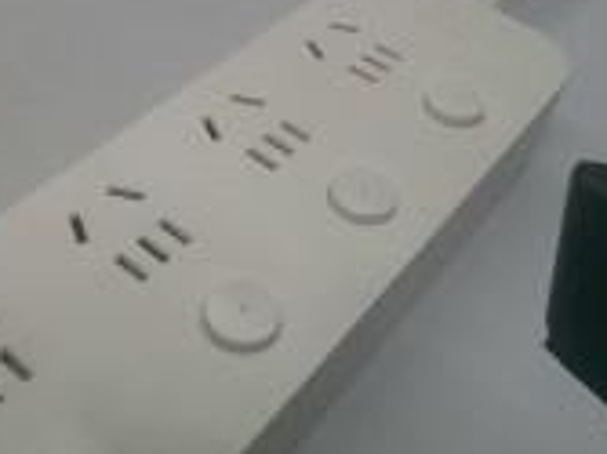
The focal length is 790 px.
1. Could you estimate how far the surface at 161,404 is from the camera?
approximately 13.7 centimetres
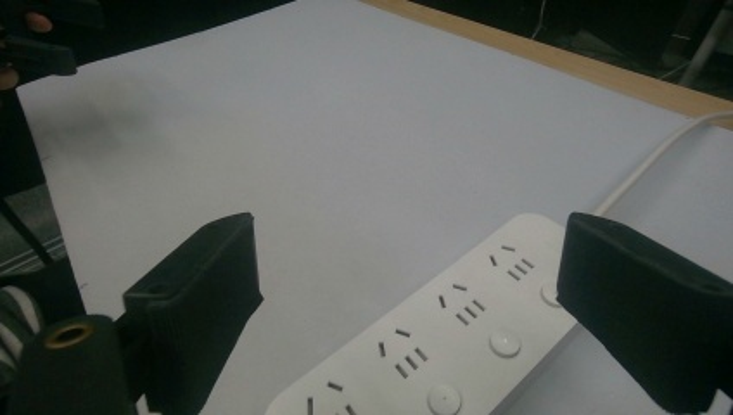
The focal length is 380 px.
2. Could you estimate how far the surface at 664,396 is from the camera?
approximately 6.9 centimetres
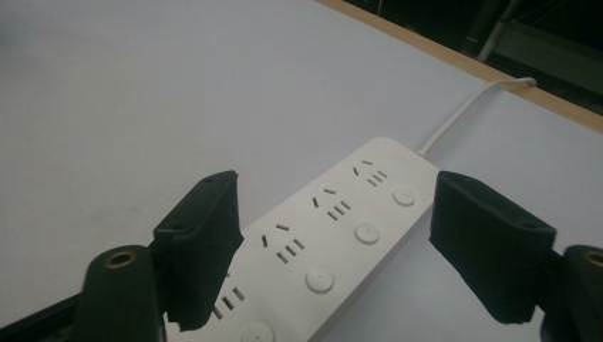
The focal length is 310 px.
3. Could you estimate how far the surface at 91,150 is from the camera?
approximately 24.4 centimetres
